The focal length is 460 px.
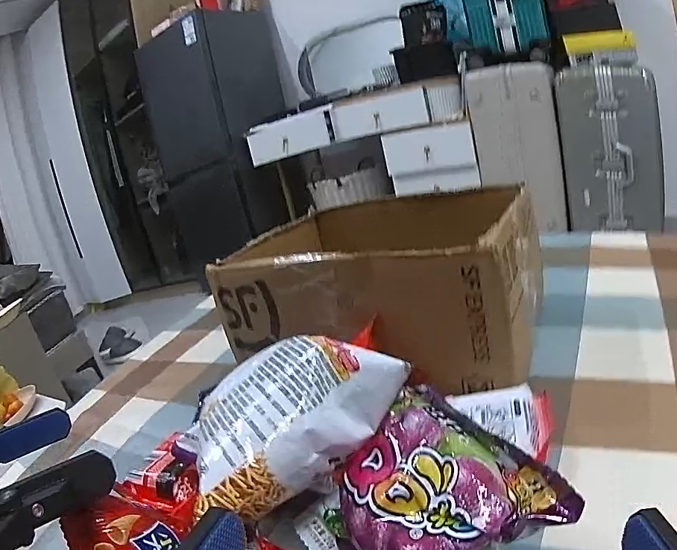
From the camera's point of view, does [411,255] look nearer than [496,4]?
Yes

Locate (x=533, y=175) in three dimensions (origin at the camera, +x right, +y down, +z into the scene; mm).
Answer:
(791, -454, 1792)

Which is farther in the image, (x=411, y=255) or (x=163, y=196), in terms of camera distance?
(x=163, y=196)

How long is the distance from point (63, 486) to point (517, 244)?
0.263m

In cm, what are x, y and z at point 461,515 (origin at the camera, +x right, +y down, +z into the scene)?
(3.6, 7.2, 12.1)

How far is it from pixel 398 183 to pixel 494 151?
0.446 meters

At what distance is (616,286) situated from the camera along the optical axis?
1.173 feet

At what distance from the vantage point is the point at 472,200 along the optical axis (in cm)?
35.6

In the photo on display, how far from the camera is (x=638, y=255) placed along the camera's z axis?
0.409 meters

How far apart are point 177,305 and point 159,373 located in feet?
6.875

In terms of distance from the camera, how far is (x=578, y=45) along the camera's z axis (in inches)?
63.19

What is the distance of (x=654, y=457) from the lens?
175 mm

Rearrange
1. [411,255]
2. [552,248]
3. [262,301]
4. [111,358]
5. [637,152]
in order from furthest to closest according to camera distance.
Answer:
[111,358] > [637,152] > [552,248] > [262,301] > [411,255]

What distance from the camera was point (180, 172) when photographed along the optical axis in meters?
2.310

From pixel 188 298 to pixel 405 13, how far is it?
6.123 feet

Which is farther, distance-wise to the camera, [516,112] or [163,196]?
[163,196]

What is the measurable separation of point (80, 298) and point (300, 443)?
148.89 inches

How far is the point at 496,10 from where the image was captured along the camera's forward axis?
1.824m

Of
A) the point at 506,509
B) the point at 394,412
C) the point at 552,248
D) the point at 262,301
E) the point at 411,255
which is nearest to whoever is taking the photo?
the point at 506,509

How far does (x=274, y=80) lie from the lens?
7.726 ft

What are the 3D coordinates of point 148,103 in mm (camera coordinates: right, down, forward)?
(-1044, -966, 2214)

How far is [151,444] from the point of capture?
1.172 feet

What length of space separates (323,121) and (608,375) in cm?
196.2
